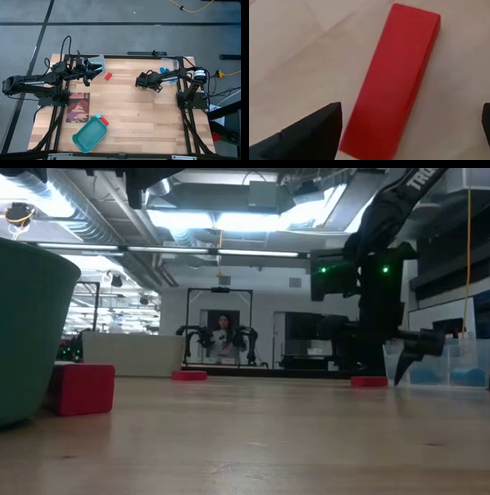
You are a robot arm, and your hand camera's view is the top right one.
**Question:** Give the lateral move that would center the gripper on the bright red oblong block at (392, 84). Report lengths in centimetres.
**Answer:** Something like 1.0 cm left.

